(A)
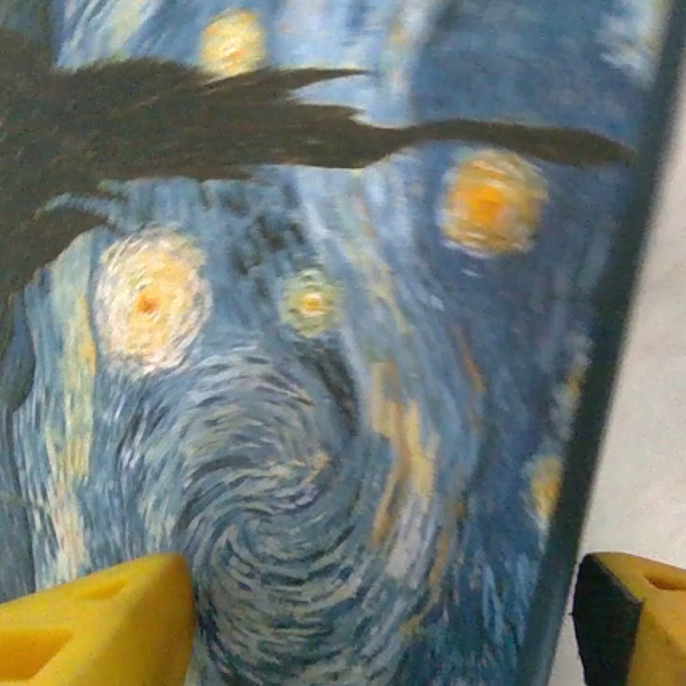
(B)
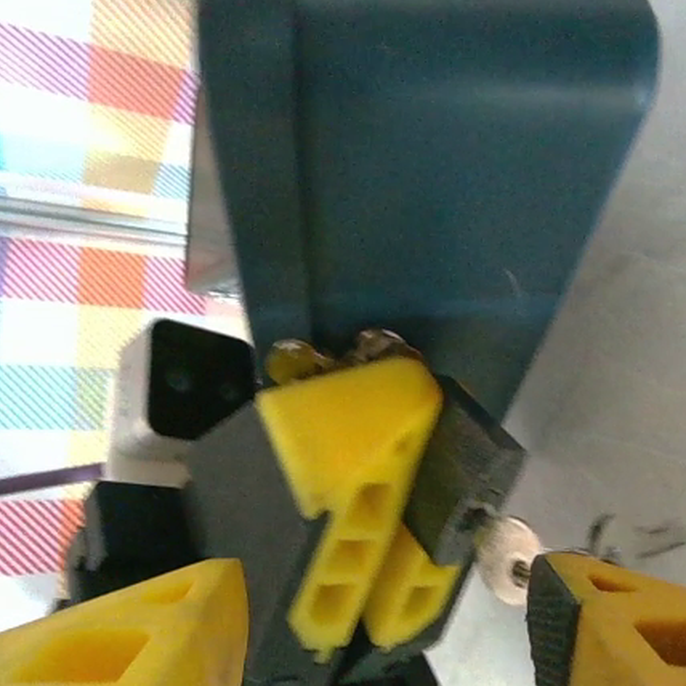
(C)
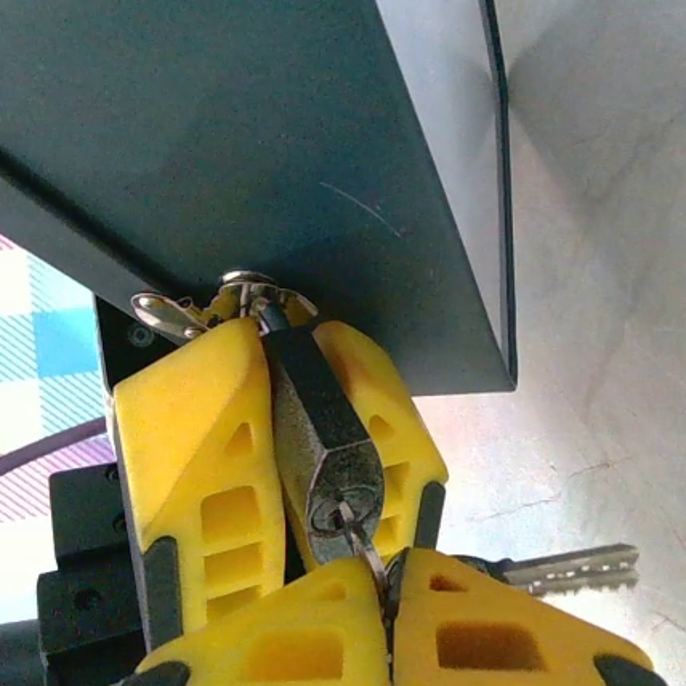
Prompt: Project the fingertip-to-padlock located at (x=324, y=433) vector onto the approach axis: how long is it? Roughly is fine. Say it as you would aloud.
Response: One centimetre.

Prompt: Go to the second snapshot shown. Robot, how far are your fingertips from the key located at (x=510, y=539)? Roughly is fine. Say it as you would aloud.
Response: Four centimetres.

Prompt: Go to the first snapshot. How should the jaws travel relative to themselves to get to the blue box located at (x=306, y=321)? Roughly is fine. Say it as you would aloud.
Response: Left by one centimetre; up by four centimetres; forward by one centimetre.

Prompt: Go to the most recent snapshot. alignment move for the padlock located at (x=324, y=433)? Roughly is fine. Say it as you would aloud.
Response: Left by one centimetre; up by two centimetres.

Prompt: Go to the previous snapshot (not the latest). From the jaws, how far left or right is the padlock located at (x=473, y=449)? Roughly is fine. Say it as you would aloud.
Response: Right by two centimetres.

